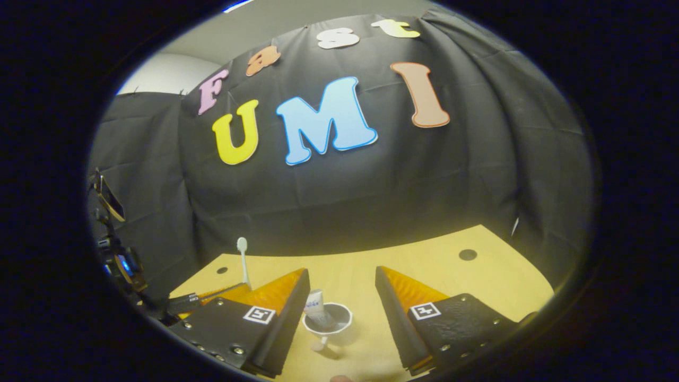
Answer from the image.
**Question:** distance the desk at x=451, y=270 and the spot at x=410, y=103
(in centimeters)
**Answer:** 57

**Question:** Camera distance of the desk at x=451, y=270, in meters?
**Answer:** 0.29

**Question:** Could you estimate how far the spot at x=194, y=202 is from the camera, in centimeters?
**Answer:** 71

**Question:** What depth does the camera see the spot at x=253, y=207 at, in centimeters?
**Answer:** 67

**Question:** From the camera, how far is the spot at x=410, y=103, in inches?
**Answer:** 18

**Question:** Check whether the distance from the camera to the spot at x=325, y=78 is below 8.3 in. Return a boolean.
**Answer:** false

